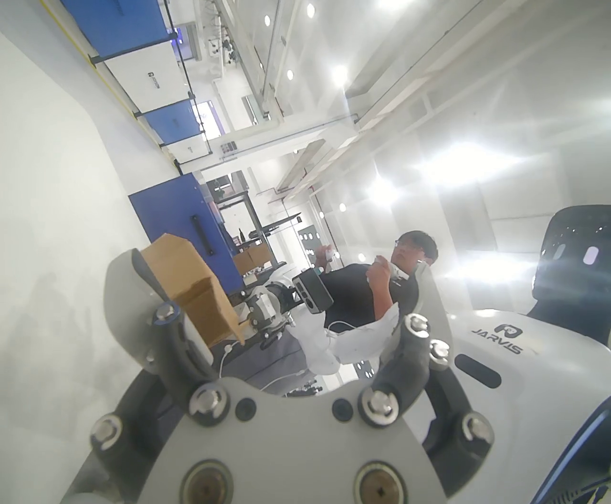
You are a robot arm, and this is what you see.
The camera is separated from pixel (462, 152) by 433.7 centimeters.
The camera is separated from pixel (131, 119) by 377.1 centimeters.
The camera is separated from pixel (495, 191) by 394.0 centimeters.
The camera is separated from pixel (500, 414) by 26.7 centimeters.
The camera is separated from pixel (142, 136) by 403.2 centimeters.
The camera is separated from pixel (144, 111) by 399.7 centimeters.
